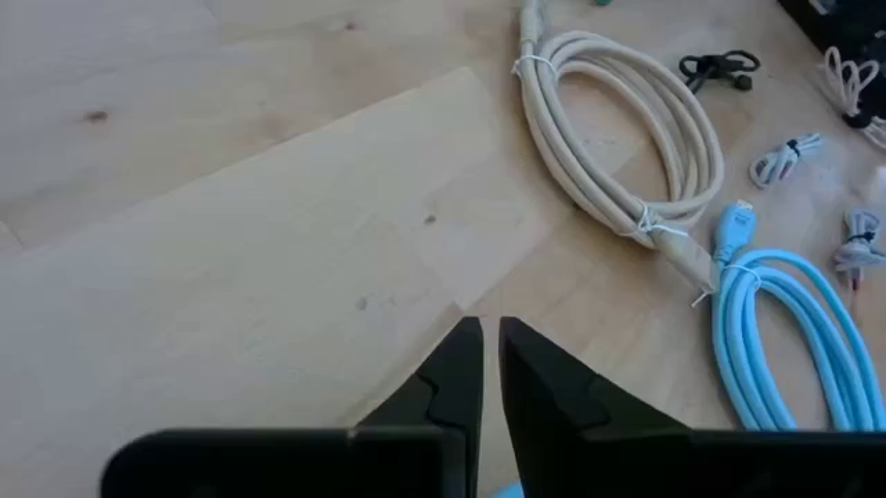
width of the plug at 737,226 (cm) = 1.9
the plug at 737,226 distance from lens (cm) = 25.8
